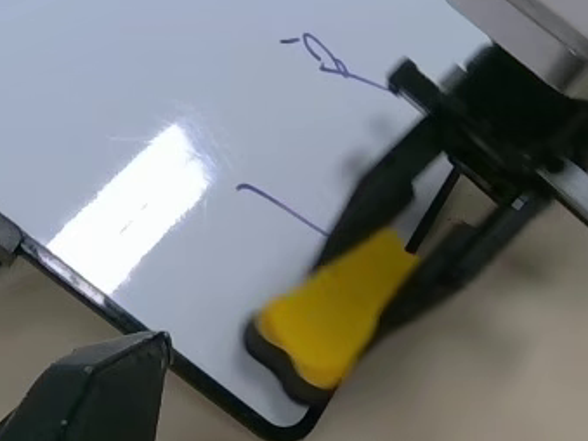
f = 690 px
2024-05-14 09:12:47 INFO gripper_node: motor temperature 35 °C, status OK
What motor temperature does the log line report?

35 °C

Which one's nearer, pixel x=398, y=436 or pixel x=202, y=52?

pixel x=398, y=436

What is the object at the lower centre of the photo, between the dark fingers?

It is a yellow and black eraser.

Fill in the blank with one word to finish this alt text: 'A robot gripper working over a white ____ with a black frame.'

Whiteboard

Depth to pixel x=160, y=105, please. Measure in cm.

24.7 cm

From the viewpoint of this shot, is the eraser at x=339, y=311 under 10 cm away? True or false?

false

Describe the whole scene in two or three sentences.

A black robot gripper holds a yellow and black eraser at the edge of a whiteboard with a dark frame. There are a few dark blue pen strokes on the board, and a bright patch of light reflects off its left side. The board rests on a beige surface.

